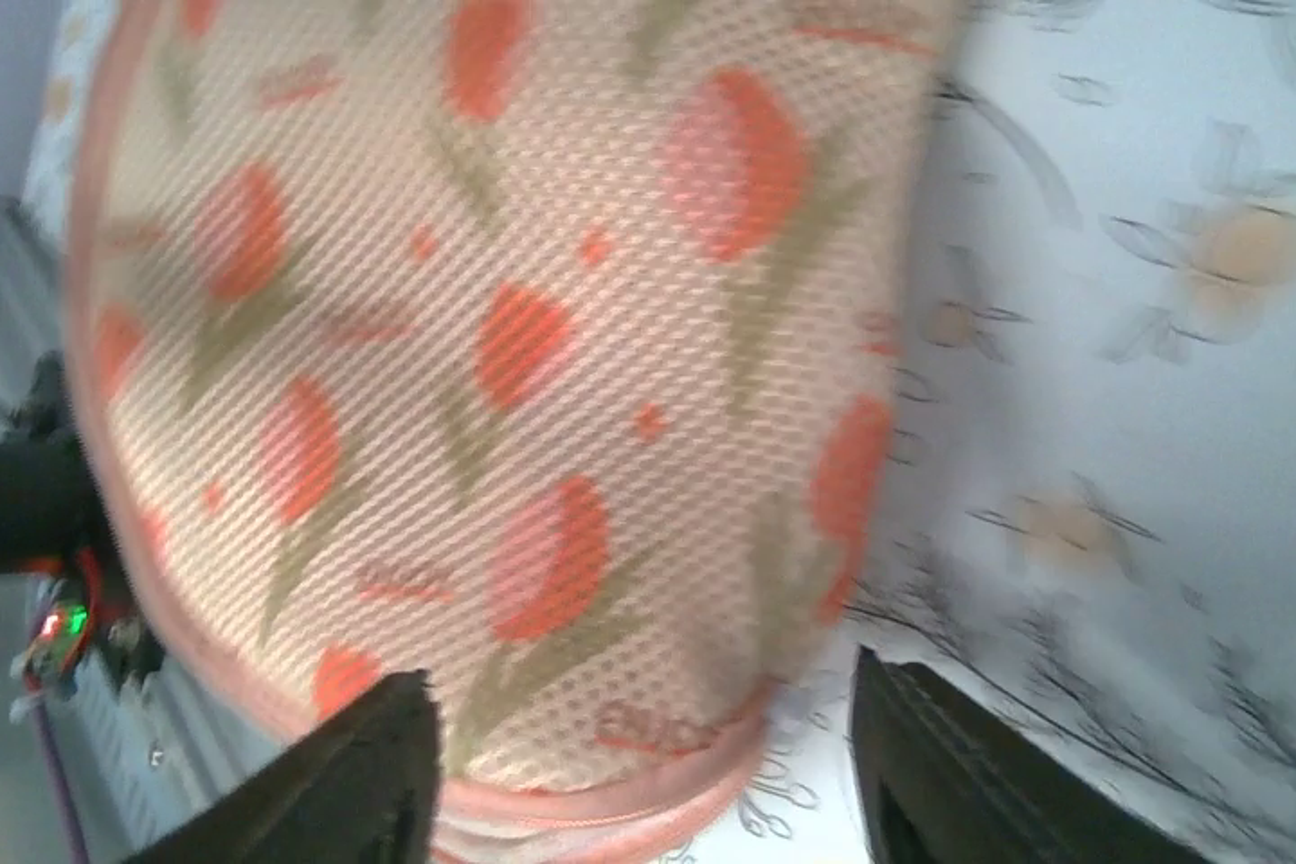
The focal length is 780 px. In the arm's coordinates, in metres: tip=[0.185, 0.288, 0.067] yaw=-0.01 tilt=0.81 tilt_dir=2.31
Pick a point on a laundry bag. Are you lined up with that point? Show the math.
Laundry bag: pixel (485, 279)
Spot straight below the gripper: (769, 679)
Offset right in the picture ≈ -0.043 m
Offset up in the picture ≈ 0.067 m
Picture right, in the arm's axes = (cos(yaw), sin(yaw)) = (cos(-0.01), sin(-0.01)) = (1.000, -0.010)
Picture up, in the arm's axes = (-sin(yaw), cos(yaw)) = (0.010, 1.000)
Move = offset right × picture right + offset up × picture up = -0.043 × (1.000, -0.010) + 0.067 × (0.010, 1.000) = (-0.042, 0.067) m
Target = tip + move = (0.185, 0.288) + (-0.042, 0.067) = (0.143, 0.355) m
Distance to move = √((-0.042)² + 0.067²) = 0.079 m
Lined up (within 0.02 m)? 0.079 ≥ 0.02, so no
